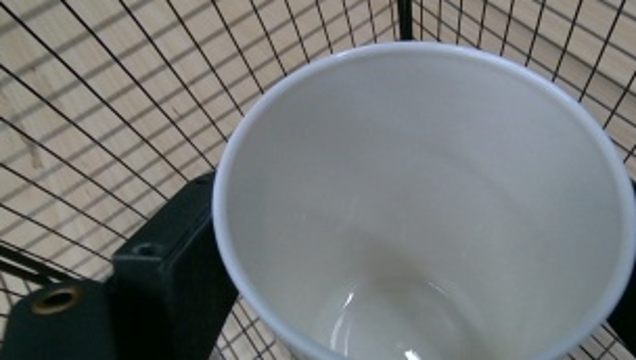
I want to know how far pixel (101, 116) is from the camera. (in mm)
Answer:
293mm
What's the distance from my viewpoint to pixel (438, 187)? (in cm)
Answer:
11.0cm
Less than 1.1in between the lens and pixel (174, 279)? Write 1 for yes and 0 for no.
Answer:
0
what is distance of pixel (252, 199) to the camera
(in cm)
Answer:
8.2cm
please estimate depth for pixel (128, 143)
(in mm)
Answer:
278mm
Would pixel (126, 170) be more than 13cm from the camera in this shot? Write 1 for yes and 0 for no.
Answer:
1
